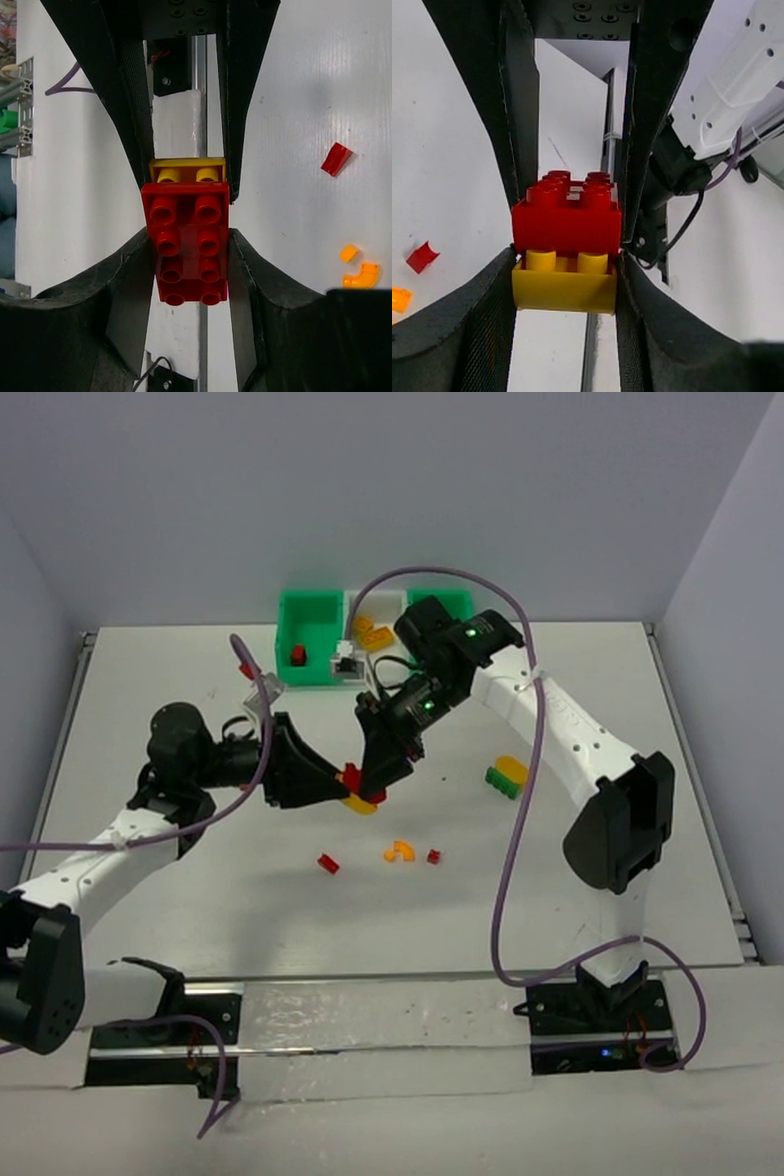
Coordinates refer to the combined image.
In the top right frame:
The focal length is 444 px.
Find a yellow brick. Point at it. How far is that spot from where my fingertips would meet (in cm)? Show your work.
Where the fingertips would meet: pixel (565, 257), depth ≈ 14.9 cm
Yellow brick: pixel (562, 287), depth ≈ 13.1 cm
Forward = object depth − fingertip depth = 13.1 − 14.9 = -1.8 cm
Right of the fingertips ≈ 0.0 cm
Down from the fingertips ≈ 0.7 cm
Total distance = √(forward² + right² + down²) = √((-1.8)² + 0.0² + 0.7²) = 1.9 cm
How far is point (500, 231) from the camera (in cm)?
45.6
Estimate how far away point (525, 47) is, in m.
0.145
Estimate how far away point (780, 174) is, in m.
1.045
